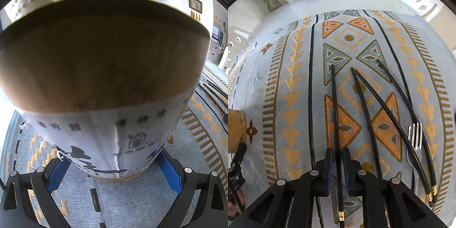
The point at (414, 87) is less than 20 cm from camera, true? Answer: yes
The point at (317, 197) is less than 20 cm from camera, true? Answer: yes
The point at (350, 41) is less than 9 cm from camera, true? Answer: no
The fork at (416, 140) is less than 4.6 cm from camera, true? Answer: no
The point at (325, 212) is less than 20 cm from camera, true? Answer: yes
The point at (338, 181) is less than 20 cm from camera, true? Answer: yes
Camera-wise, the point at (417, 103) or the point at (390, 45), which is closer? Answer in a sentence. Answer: In this photo, of the point at (417, 103) and the point at (390, 45), the one closer to the camera is the point at (417, 103).
